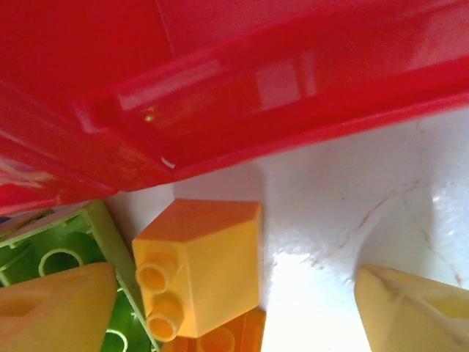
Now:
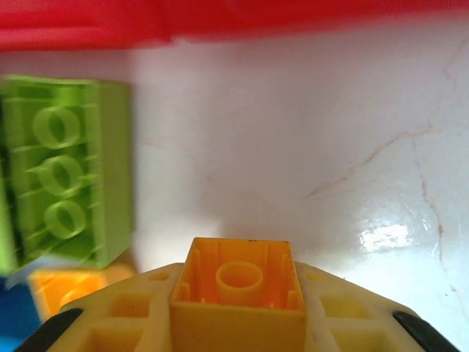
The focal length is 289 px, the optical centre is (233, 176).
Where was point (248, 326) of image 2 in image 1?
out of view
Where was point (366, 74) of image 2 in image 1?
[337, 144]
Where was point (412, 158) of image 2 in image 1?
[407, 214]
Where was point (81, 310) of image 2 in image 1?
on the gripper
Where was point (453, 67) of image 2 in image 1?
[427, 121]
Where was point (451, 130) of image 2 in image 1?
[441, 182]
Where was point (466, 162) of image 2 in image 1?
[467, 209]
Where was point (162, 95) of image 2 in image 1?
[144, 199]
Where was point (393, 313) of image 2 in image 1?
on the gripper
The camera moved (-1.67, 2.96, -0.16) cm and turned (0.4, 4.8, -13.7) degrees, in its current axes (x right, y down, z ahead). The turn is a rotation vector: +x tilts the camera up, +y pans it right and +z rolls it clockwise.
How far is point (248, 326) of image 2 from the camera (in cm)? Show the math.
Match in image 1: out of view, so can't triangulate
Depth by eye ~ 6.3 cm
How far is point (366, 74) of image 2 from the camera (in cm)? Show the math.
Match in image 1: (337, 144)
Lens distortion: small
With the camera's turn undone = (337, 144) rotated by (-0.4, -4.8, 13.7) degrees = (315, 169)
Shift in y = 169 - 74 = 95 px
Pixels from centre = 169 - 176 = -7 px
Depth = (focal length * move down - pixels from centre * move ahead) / shift = (289 * 2.96 - (-7) * (-0.16)) / 95 = (855.44 - 1.12) / 95 = 854.32 / 95 = 9.0 cm
